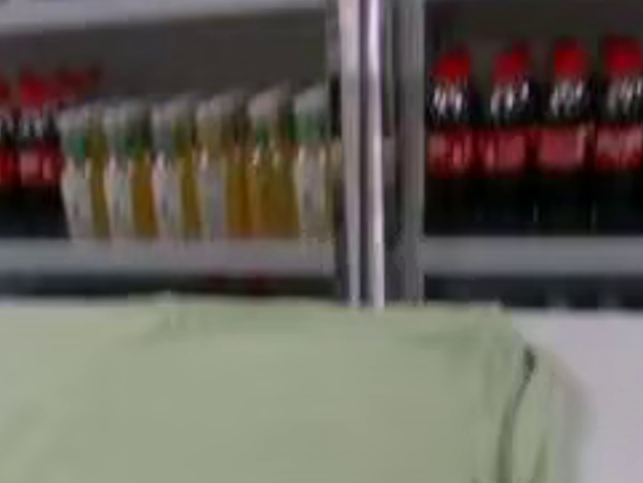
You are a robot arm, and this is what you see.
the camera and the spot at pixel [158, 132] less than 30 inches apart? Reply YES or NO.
NO.

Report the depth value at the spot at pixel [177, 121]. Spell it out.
Thirty-six inches.

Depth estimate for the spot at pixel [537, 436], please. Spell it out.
Fifteen inches.

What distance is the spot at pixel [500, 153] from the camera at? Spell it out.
Thirty-four inches.

